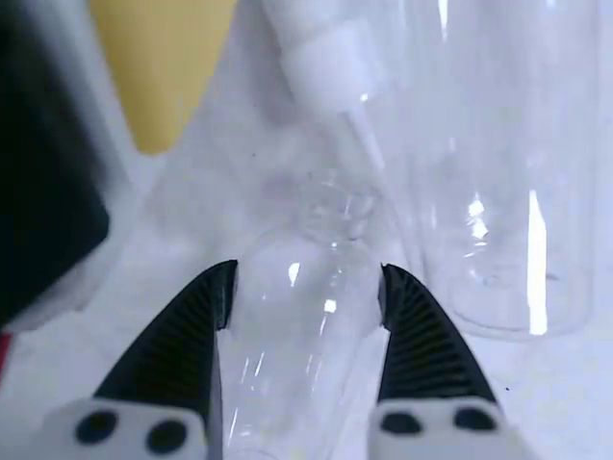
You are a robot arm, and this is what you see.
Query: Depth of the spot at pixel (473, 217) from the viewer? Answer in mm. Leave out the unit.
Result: 131
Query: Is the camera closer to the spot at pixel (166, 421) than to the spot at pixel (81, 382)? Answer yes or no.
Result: yes
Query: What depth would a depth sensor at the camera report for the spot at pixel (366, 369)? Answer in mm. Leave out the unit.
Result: 159
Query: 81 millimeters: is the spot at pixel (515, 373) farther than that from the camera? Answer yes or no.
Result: yes
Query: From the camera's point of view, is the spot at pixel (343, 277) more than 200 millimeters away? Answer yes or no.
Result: no
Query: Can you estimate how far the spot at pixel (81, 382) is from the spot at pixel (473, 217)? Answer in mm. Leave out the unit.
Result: 144
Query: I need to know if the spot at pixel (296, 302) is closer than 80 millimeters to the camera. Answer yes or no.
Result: no
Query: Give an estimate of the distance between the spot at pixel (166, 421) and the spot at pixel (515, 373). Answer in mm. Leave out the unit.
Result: 121
